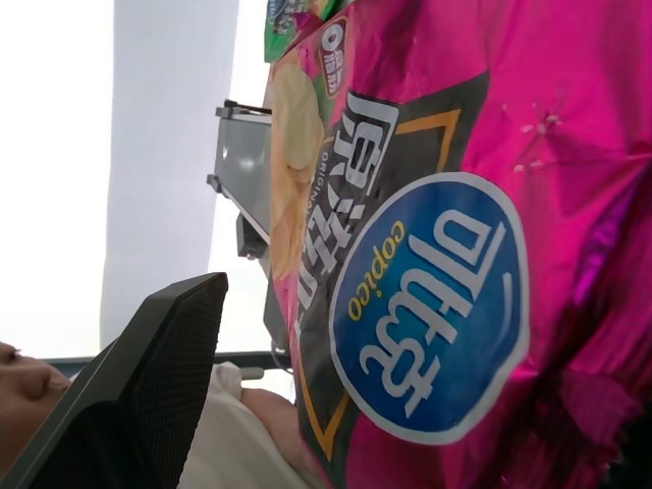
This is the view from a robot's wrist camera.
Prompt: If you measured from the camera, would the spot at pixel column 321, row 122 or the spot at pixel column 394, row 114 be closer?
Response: The spot at pixel column 394, row 114.

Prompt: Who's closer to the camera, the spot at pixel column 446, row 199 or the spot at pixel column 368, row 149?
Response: The spot at pixel column 446, row 199.

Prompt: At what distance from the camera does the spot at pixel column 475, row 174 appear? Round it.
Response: 7 centimetres.

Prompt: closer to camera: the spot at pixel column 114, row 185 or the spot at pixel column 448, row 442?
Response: The spot at pixel column 448, row 442.

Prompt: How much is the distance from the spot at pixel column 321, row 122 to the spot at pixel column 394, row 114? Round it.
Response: 5 centimetres.

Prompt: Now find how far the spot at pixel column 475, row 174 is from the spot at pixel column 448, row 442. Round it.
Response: 4 centimetres.

